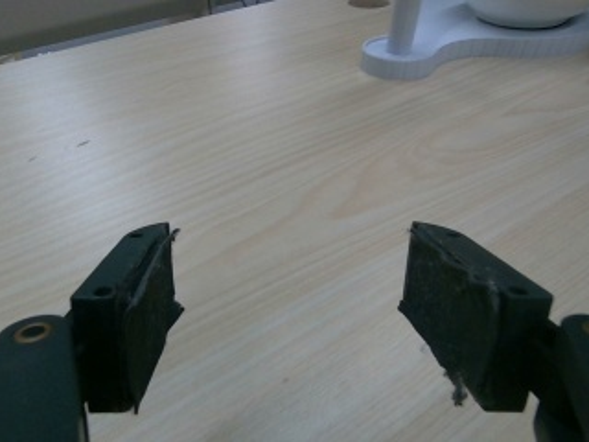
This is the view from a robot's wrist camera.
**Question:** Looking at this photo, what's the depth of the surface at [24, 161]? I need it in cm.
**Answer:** 23.8 cm

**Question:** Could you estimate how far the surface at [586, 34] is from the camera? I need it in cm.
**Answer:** 35.9 cm

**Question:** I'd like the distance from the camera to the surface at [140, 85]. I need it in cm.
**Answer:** 32.2 cm

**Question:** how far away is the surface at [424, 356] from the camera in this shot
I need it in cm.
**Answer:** 14.5 cm

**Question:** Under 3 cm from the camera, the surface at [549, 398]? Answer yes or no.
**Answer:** no

